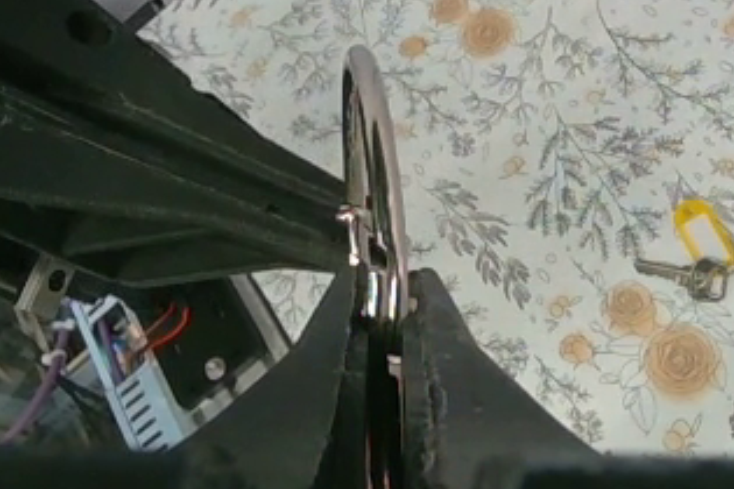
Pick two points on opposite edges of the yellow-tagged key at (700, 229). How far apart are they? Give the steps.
Actual span ≈ 4.1 cm
Edges: (683, 200), (720, 262)
Span in pixels = √((720 - 683)² + (262 - 200)²) = 72 px
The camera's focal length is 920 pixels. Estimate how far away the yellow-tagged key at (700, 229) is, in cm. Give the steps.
Distance from the camera = focal length · actual span / span in pixels = 920 · 4.1 / 72 = 52.4 cm
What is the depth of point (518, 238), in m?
0.564
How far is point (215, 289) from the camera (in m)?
0.627
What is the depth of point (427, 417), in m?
0.085
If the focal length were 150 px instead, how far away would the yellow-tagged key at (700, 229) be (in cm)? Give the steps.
Distance from the camera = focal length · actual span / span in pixels = 150 · 4.1 / 72 = 8.5 cm
